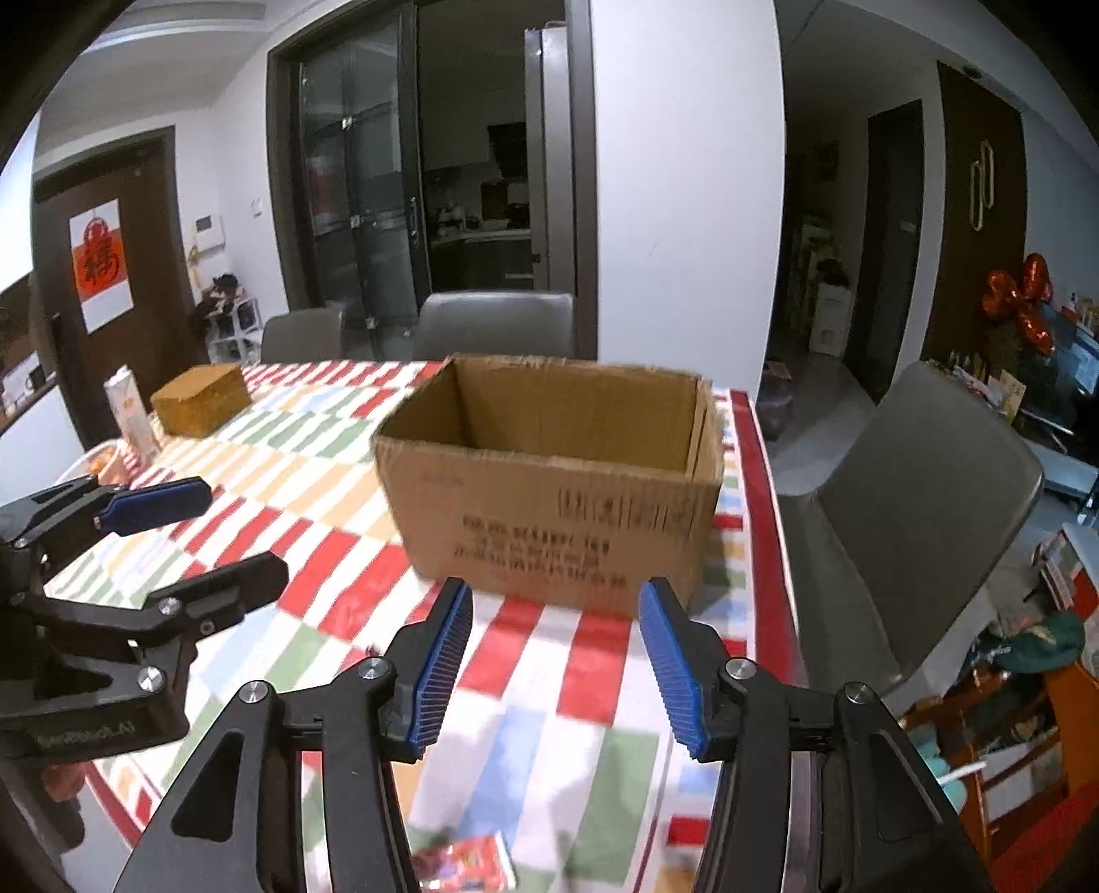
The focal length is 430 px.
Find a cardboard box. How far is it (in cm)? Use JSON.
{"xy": [555, 481], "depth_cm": 24.6}
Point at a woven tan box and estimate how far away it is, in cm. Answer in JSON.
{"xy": [200, 398], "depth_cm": 58.7}
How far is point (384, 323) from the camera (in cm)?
180.1
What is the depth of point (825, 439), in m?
1.87
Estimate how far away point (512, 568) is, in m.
0.31
